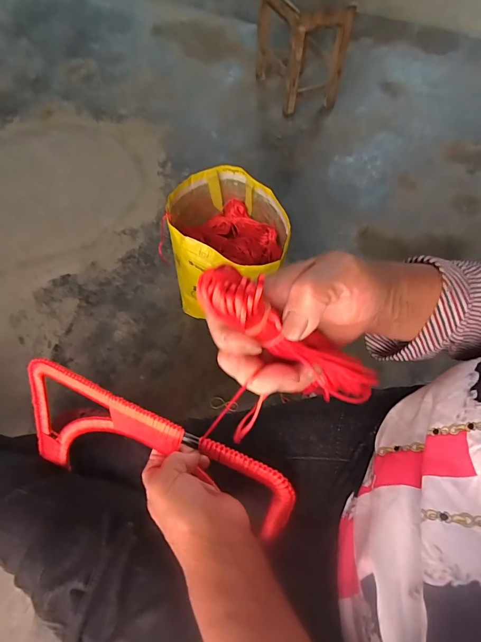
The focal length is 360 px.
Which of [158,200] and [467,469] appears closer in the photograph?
[467,469]

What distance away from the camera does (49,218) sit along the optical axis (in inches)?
40.11

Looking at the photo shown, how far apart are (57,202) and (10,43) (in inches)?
37.95

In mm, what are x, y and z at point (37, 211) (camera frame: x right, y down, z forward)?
(-580, -312, 1018)

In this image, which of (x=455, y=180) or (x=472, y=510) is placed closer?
(x=472, y=510)

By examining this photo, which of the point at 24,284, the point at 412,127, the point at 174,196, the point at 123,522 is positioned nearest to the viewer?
the point at 123,522

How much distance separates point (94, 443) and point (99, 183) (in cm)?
89.5

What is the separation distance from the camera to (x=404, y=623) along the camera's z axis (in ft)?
0.714

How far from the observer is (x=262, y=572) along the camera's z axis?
0.885 ft

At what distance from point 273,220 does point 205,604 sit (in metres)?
0.666

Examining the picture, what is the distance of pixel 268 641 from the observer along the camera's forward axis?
0.234 meters

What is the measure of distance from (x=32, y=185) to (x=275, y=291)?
3.645 ft

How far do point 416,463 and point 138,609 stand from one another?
0.899 ft

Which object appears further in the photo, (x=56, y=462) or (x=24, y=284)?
(x=24, y=284)

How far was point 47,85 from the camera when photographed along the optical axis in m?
1.304

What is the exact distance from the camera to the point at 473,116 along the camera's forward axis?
1191 mm

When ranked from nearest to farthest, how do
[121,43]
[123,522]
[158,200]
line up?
[123,522]
[158,200]
[121,43]

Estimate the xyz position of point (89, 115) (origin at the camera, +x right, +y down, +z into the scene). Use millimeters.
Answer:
(-525, -713, 1236)

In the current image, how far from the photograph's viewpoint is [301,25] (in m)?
1.017

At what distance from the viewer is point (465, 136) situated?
45.96 inches

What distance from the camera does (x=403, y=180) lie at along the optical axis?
1057 millimetres

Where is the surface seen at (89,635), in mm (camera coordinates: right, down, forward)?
(-137, 284, 322)

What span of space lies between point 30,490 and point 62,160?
1018 mm
